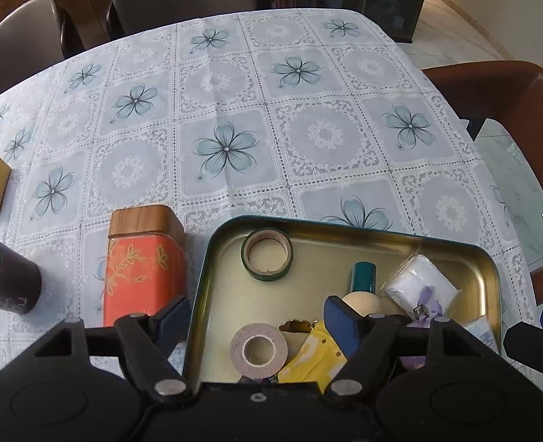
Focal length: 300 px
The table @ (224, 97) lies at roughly 39cm from the camera.
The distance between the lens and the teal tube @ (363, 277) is 26cm.
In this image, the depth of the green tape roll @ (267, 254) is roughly 29cm.
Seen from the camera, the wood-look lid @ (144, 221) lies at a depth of 24cm.
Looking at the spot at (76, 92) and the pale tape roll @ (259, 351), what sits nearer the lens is the pale tape roll @ (259, 351).
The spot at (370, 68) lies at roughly 42cm from the camera.
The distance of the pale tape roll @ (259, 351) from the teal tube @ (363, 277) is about 11cm.
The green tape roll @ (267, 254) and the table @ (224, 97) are 23cm apart.
